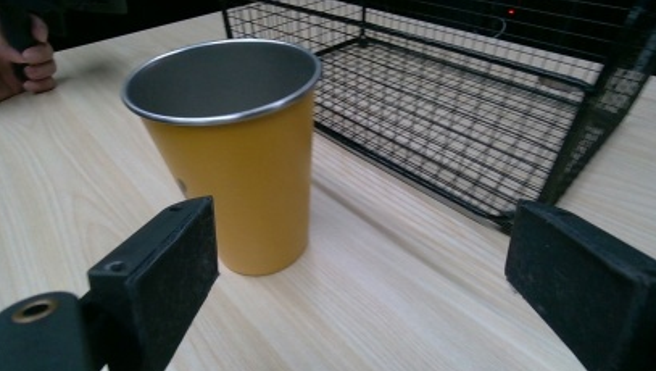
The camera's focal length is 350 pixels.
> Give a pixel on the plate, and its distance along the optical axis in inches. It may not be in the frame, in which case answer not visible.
not visible
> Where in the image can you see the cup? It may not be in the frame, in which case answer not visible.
(231, 152)
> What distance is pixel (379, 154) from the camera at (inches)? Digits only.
11.4
